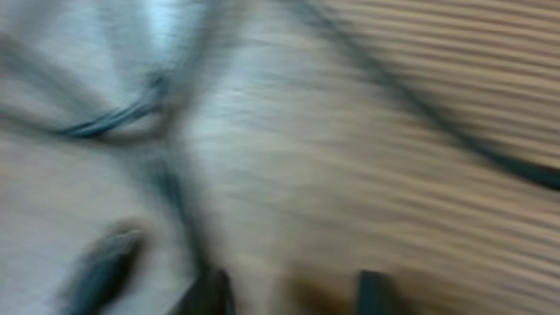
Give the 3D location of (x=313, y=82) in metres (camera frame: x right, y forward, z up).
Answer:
(0.007, 0.107, 0.016)

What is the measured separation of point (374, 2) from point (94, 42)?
69mm

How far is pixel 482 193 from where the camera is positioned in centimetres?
9.7

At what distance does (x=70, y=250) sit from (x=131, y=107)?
39 millimetres

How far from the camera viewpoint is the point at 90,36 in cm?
12.5

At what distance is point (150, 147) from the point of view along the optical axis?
120 mm

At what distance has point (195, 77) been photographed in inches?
4.56

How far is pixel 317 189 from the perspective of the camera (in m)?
0.108

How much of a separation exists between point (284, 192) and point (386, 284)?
1.29 inches

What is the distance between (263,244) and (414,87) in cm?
4.7

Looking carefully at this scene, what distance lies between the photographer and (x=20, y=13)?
0.430ft

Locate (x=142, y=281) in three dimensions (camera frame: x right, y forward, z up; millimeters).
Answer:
(-32, 121, -29)

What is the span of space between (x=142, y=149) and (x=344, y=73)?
0.051 metres

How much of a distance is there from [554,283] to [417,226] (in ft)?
0.088

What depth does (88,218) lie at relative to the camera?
0.126 m

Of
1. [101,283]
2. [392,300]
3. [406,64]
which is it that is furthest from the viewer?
[101,283]

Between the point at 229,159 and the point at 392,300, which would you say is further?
the point at 229,159

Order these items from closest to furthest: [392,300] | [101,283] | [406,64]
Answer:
[392,300], [406,64], [101,283]

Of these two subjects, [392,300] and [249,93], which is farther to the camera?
[249,93]

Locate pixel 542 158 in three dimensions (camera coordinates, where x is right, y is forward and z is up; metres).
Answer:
(0.050, 0.094, 0.000)

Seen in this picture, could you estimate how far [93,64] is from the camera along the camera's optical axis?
0.124m

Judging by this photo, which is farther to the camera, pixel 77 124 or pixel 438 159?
pixel 77 124

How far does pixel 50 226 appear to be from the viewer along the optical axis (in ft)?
0.424
